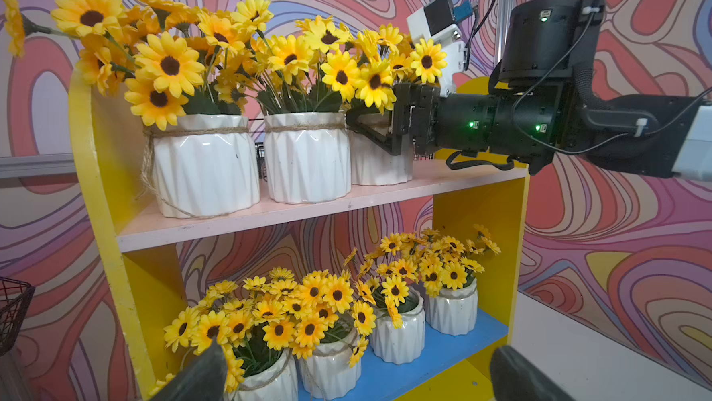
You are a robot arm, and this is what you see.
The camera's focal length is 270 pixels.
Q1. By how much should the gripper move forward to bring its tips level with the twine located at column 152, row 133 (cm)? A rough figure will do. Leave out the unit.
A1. 16

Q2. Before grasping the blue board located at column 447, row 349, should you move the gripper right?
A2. Yep

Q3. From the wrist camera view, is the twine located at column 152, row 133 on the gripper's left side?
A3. Yep

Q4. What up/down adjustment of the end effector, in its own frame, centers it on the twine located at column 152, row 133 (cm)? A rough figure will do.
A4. 4 up

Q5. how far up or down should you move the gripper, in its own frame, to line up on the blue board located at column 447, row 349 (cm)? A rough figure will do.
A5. 30 down

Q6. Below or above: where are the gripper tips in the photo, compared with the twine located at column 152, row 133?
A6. Below

